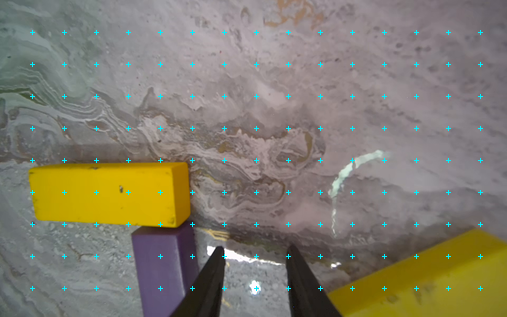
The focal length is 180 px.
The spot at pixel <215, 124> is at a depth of ten centimetres.
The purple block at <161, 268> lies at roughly nine centimetres from the camera.
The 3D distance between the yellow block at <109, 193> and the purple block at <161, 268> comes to five centimetres.
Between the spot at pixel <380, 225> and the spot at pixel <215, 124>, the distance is ten centimetres.
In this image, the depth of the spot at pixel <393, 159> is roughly nine centimetres.
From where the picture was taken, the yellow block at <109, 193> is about nine centimetres away.
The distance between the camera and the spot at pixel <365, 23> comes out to eight centimetres.
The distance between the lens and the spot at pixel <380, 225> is nine centimetres.
